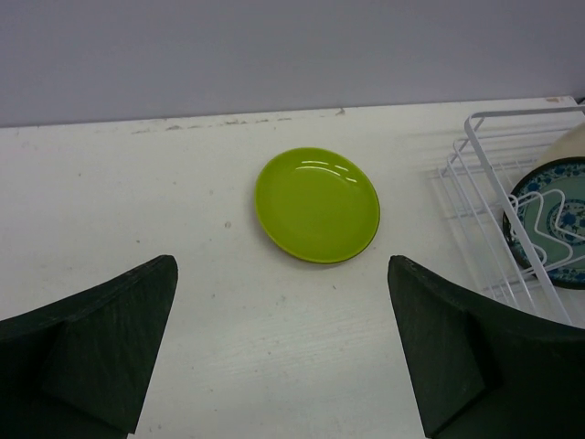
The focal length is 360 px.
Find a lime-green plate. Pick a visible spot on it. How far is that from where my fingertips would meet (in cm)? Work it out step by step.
Where the fingertips would meet: at (280, 263), depth ≈ 14.9 cm
Lime-green plate: at (317, 206), depth ≈ 43.0 cm
Forward = object depth - fingertip depth = 43.0 - 14.9 = 28.1 cm
Right of the fingertips ≈ 3.3 cm
Down from the fingertips ≈ -3.8 cm
Straight-line distance = √(forward² + right² + down²) = √(28.1² + 3.3² + (-3.8)²) = 28.5 cm
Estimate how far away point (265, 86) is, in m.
0.447
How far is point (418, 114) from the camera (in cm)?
54.0
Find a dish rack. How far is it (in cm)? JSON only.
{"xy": [503, 145], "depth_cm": 54.5}
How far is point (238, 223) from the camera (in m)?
0.414
